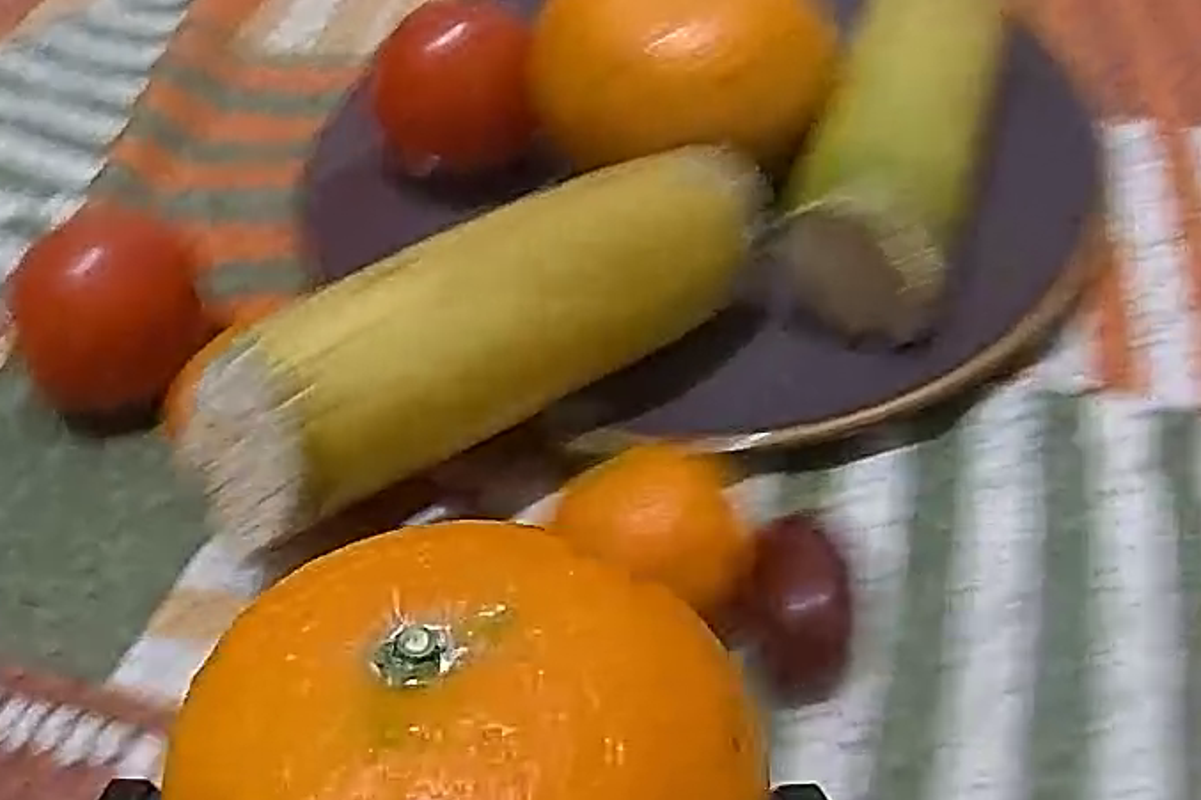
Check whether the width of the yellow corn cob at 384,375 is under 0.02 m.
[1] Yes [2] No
[2] No
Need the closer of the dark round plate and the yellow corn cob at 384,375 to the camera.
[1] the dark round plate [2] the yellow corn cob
[2] the yellow corn cob
